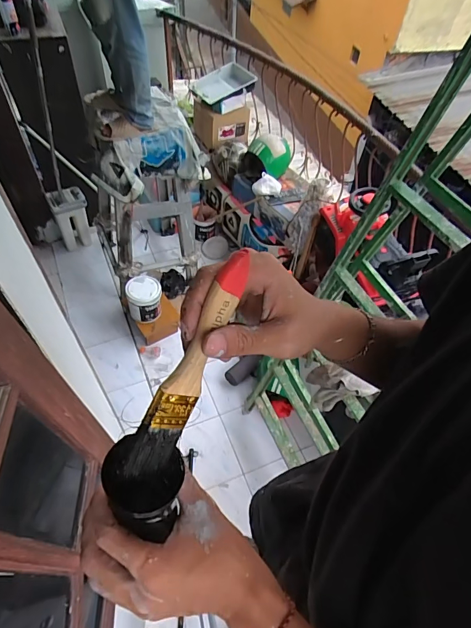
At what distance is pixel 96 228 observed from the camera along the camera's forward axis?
8.320 feet

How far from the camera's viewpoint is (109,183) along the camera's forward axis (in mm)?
1733

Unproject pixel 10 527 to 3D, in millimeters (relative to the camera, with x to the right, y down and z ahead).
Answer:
(-911, 860, 1581)

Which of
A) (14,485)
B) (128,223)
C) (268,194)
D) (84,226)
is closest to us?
(14,485)

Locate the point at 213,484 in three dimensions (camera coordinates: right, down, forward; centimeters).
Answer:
(-9.7, 75.7, 175.8)

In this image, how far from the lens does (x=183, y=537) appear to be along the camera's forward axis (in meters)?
0.293

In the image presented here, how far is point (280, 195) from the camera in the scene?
2.165m

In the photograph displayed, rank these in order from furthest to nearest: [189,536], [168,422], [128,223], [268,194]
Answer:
[268,194] > [128,223] > [189,536] > [168,422]

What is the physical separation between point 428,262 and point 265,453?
112.3 cm

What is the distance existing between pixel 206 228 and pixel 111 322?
89.2cm

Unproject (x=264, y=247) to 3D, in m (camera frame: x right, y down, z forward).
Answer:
(0.174, -0.400, 2.313)

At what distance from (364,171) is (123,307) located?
1.506 m

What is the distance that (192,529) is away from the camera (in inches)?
11.81

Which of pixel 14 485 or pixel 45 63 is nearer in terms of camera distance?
pixel 14 485

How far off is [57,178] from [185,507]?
2411 mm

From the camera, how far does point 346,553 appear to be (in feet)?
1.067

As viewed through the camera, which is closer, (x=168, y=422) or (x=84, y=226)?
(x=168, y=422)

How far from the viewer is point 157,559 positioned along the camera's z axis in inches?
10.76

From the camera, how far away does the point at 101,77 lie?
196.7cm

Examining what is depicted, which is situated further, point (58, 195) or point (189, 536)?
point (58, 195)

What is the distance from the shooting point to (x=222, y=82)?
2.271 meters

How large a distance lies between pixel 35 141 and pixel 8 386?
2167 mm

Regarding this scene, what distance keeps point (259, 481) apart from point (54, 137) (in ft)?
6.876
